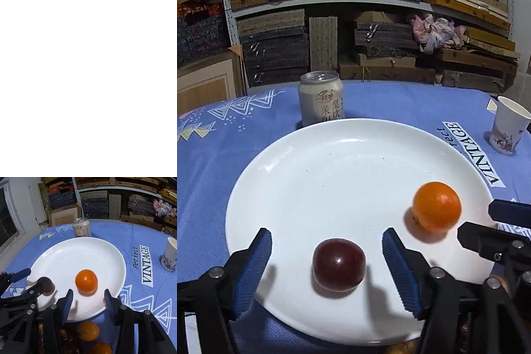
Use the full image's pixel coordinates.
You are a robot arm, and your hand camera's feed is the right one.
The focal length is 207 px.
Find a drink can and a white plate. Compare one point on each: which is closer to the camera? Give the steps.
Drink can: pixel (321, 98), depth ≈ 25.5 cm
White plate: pixel (346, 176), depth ≈ 23.0 cm
Depths: 23.0 < 25.5
Closer to the camera: white plate
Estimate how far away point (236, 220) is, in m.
0.164
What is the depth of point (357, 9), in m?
0.885
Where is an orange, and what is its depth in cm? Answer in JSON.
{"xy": [436, 205], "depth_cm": 14.6}
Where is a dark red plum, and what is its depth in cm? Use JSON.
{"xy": [339, 269], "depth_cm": 11.9}
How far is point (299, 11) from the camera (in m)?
0.852
